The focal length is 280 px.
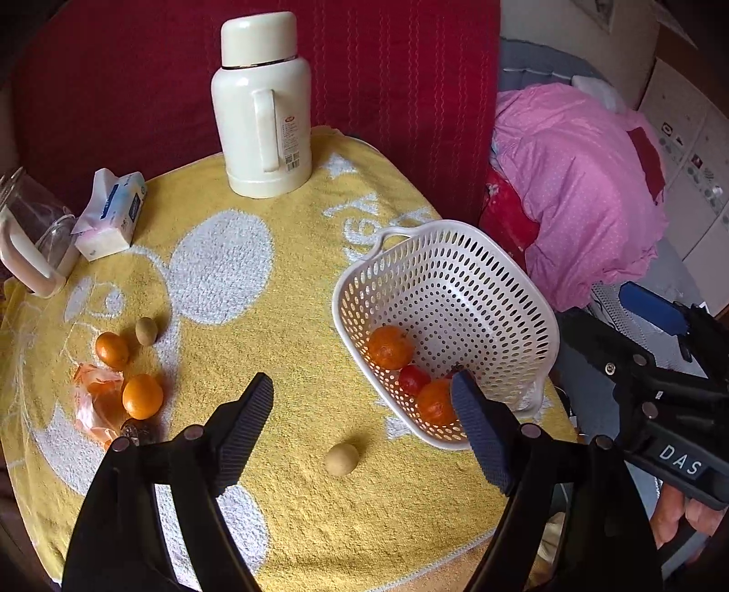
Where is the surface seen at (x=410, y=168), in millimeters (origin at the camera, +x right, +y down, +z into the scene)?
(174, -467, 907)

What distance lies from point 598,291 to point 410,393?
1014 mm

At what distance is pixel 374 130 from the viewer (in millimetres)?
778

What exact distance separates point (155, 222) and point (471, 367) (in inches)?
17.50

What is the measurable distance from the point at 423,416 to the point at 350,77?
87.6 cm

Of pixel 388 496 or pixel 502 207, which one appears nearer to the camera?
pixel 388 496

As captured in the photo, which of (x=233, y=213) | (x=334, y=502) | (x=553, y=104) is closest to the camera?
(x=334, y=502)

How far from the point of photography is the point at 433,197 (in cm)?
102.7

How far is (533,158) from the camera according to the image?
85.4 cm

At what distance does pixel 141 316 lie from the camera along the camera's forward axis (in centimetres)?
24.0

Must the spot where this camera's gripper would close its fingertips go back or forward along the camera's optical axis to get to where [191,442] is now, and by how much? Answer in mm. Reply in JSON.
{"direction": "back", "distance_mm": 66}

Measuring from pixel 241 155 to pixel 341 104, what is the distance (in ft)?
1.918

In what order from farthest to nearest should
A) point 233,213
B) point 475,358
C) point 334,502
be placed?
point 233,213, point 475,358, point 334,502

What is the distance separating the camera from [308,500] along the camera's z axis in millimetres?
185

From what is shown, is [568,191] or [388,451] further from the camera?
[568,191]

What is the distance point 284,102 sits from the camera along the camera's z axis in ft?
0.801

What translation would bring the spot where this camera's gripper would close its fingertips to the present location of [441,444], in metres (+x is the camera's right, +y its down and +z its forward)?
(0.051, 0.057, 0.026)

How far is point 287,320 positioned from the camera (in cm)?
26.4

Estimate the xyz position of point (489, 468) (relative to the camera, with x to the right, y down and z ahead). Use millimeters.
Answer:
(41, 54, 71)

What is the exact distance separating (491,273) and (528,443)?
0.697ft

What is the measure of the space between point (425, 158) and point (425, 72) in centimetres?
32.5

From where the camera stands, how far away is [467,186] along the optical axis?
3.427 feet

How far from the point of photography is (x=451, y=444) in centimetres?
15.6

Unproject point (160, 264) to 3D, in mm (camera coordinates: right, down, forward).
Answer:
(-246, -44, 276)

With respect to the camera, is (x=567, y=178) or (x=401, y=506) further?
(x=567, y=178)

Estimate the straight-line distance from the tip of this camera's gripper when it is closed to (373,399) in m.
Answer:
0.118

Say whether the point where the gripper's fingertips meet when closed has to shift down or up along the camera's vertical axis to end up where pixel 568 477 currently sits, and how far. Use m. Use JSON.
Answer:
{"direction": "down", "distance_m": 0.020}
